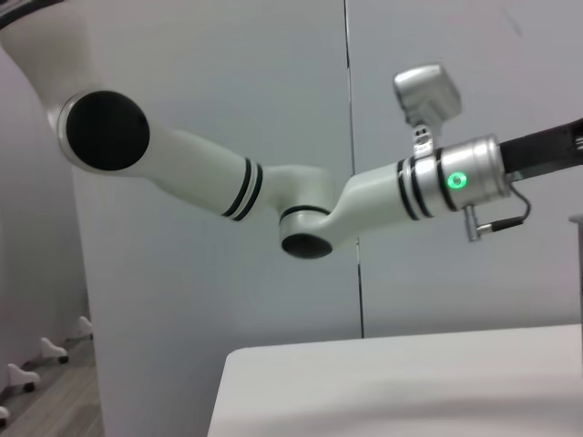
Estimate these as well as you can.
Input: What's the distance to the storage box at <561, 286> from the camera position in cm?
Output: storage box not visible
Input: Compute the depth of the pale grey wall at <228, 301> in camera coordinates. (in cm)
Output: 82.8
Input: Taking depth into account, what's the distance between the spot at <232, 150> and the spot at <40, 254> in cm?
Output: 302.9
